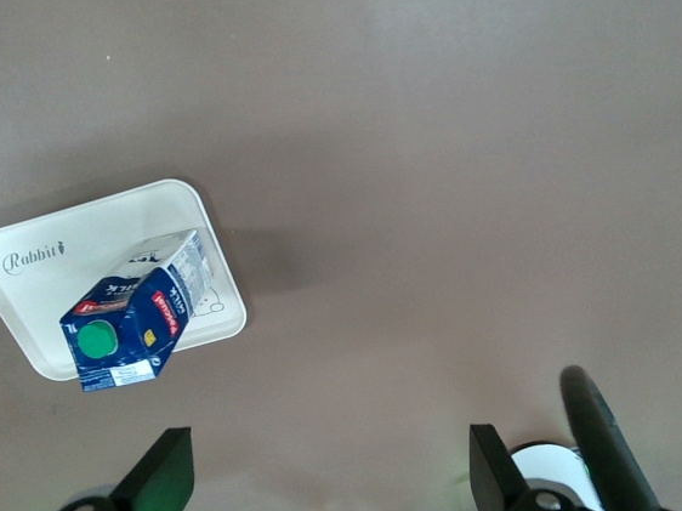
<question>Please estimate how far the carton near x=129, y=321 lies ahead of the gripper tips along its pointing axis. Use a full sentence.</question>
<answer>Along the gripper's pointing direction, the carton near x=129, y=321 lies ahead of the fingertips by 243 mm.</answer>
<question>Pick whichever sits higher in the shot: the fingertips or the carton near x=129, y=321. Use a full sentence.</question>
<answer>In the shot, the carton near x=129, y=321 appears higher than the fingertips.</answer>
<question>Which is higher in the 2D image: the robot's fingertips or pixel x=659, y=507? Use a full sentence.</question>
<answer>In the 2D image, the robot's fingertips appear higher than pixel x=659, y=507.</answer>
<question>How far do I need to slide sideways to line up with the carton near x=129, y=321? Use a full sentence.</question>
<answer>For the fingers to line up with the carton near x=129, y=321, the hand should shift 189 mm left.</answer>
